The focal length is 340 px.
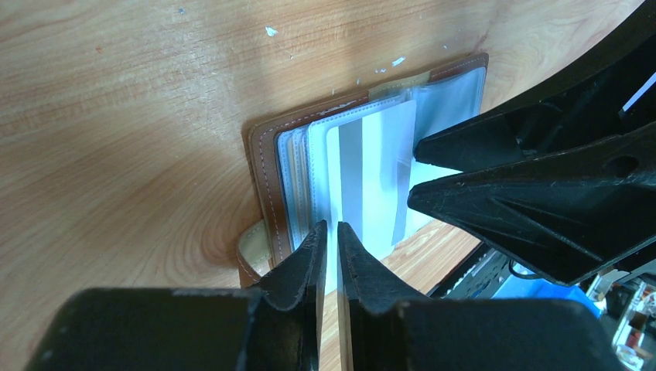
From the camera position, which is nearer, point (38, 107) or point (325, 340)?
point (38, 107)

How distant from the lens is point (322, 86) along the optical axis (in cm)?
13.4

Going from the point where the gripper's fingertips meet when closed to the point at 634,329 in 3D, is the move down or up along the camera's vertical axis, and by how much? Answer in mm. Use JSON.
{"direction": "down", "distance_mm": 1714}

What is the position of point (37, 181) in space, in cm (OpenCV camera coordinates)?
(-7.6, -0.2, 8.5)

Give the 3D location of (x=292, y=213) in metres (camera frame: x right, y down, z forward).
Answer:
(-0.018, 0.011, 0.143)

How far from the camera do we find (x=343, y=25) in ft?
0.42

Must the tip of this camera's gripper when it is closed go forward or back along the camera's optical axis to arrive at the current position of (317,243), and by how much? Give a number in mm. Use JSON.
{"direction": "back", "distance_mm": 37}

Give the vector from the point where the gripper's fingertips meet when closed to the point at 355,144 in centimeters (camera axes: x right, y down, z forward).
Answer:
(1.1, -3.8, 0.2)

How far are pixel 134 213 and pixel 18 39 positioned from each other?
0.05 m

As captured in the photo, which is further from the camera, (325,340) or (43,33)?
(325,340)

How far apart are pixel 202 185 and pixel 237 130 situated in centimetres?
2.3

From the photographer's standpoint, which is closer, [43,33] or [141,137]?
[43,33]

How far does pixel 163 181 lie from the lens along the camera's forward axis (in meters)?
0.11

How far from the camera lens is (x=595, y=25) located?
1.074 feet

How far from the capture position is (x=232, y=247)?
13.5 cm

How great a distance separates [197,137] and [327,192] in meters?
0.06

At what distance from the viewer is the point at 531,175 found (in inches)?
4.98

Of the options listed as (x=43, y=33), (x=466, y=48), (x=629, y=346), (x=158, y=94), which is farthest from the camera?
(x=629, y=346)

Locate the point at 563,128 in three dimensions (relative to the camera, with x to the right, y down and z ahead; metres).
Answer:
(0.106, -0.028, 0.153)

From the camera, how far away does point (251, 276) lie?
13.5 centimetres

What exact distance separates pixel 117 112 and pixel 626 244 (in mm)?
176

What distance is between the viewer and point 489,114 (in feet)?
0.53

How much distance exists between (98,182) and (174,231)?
0.096 ft

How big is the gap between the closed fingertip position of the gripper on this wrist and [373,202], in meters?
0.04

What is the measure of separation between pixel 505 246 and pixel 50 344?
6.39 inches

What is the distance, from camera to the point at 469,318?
3.2 cm

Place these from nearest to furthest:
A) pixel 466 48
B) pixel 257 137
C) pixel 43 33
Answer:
1. pixel 43 33
2. pixel 257 137
3. pixel 466 48
